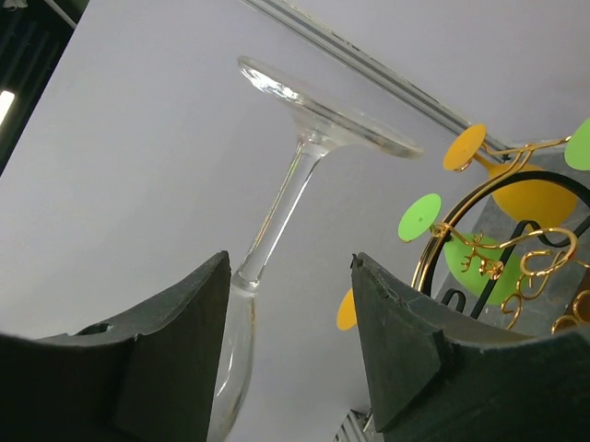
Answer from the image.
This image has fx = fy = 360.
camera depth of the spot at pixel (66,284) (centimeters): 74
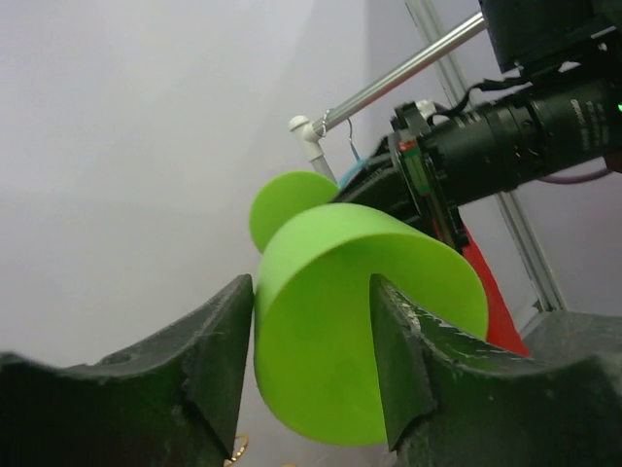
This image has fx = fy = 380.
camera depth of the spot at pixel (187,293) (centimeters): 53
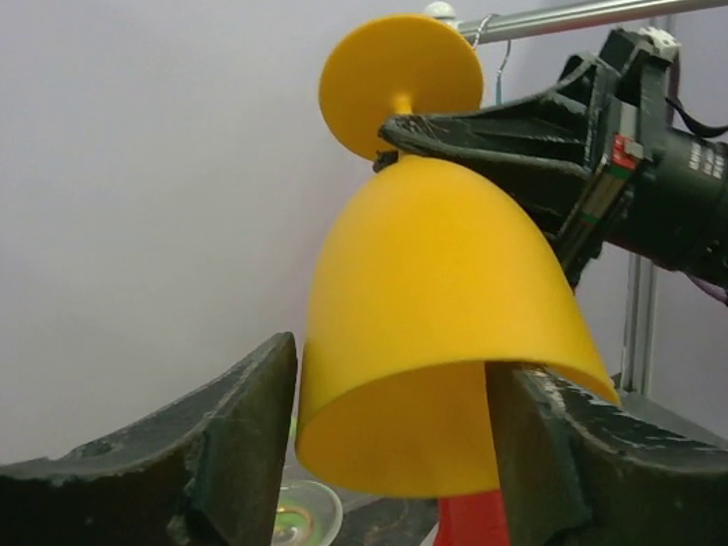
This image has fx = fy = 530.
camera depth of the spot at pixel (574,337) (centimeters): 12
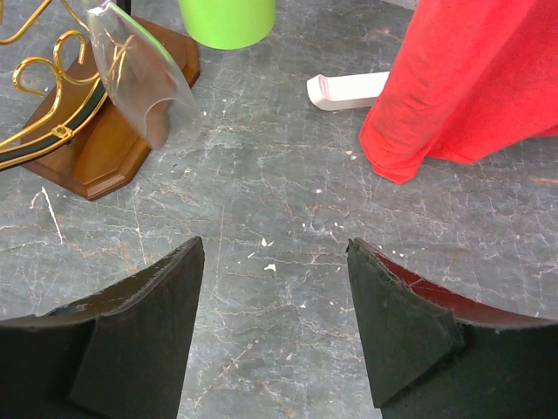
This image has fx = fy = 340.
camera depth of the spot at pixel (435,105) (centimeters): 22
